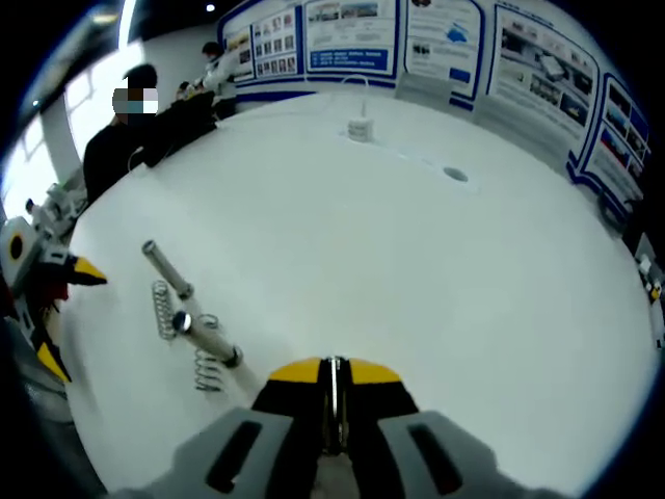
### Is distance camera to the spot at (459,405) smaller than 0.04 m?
No.

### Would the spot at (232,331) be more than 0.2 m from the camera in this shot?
No.

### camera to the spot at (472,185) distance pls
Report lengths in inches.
~10.2 in.

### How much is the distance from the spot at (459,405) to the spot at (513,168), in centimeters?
~49.5 cm.

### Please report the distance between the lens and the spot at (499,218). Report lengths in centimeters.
~21.3 cm.

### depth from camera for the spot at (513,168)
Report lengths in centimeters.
~33.9 cm.

